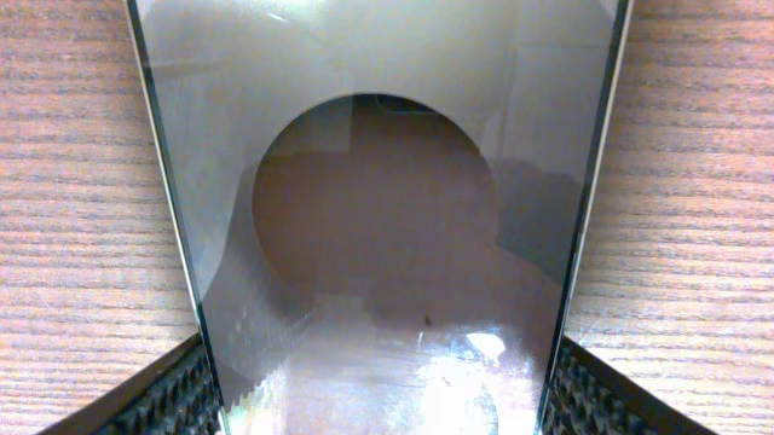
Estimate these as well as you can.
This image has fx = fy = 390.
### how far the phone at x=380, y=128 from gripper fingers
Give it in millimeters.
55

